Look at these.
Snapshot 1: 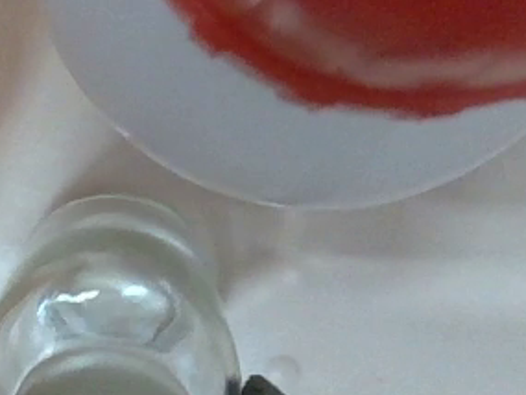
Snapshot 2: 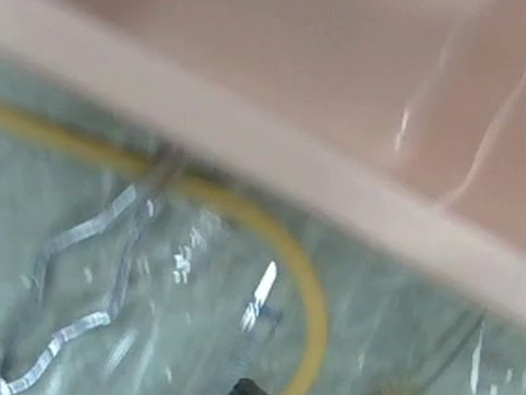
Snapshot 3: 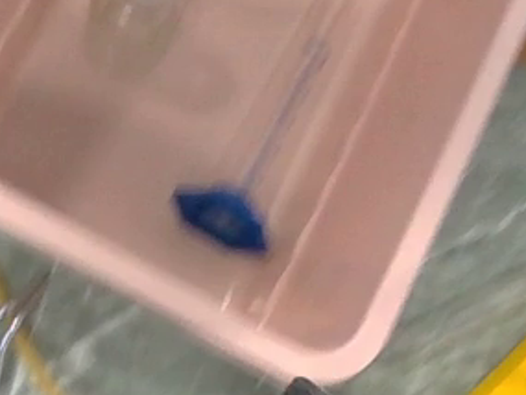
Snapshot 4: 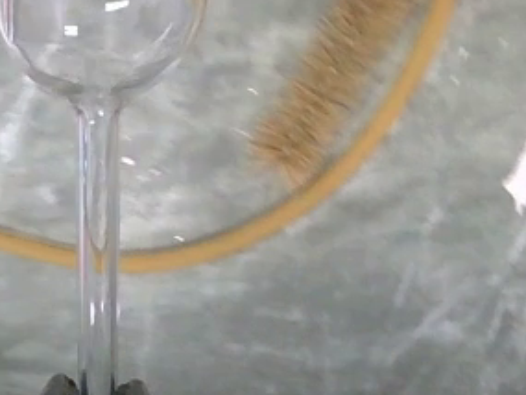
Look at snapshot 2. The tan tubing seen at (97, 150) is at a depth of 28 cm.
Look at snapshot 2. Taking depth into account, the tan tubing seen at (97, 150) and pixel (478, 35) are 15 cm apart.
